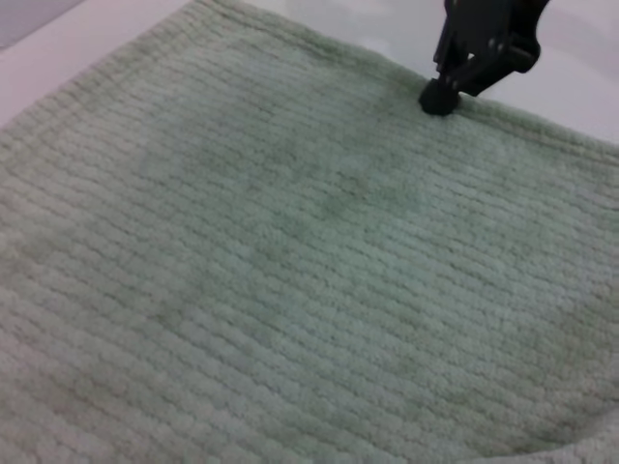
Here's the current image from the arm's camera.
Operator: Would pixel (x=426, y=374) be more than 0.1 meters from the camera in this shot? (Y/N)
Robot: Y
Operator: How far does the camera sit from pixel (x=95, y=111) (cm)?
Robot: Its depth is about 33.6 centimeters.
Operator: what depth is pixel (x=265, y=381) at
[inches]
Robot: It's about 9.7 inches away.
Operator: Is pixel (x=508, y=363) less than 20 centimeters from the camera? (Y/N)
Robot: N
